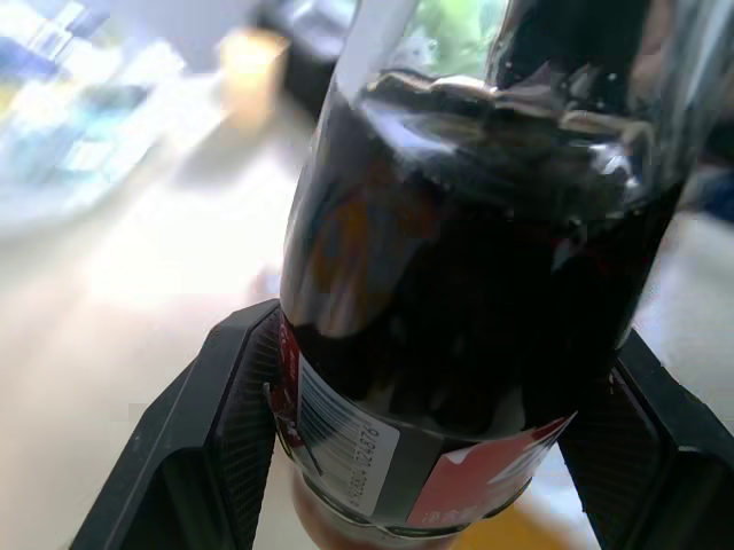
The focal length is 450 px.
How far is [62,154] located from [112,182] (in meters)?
0.037

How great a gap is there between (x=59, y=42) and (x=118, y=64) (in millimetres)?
43

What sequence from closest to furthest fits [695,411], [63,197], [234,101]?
[695,411] < [63,197] < [234,101]

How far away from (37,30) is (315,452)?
426 millimetres

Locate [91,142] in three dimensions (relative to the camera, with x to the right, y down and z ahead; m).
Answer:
(-0.211, -0.103, 0.341)

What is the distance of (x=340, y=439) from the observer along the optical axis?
64 millimetres

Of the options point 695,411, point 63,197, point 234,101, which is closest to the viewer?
point 695,411

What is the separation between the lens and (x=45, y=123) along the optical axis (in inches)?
12.68

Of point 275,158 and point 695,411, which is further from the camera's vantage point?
point 275,158

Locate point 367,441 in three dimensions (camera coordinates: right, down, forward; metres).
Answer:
(0.000, 0.022, 0.061)

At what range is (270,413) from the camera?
2.97 inches

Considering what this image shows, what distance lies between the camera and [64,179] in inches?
12.48

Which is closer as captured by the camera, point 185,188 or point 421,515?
point 421,515

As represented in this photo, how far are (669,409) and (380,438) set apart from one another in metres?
0.040

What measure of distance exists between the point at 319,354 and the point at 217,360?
0.062ft

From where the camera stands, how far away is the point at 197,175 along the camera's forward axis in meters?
0.399

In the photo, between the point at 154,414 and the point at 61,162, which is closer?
the point at 154,414

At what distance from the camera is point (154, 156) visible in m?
0.403

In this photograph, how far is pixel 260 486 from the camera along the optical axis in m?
0.073

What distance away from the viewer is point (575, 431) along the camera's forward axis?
7.4cm

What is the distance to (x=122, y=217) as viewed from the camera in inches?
13.70

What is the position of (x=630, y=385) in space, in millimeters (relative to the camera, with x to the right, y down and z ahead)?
(39, 16, 66)
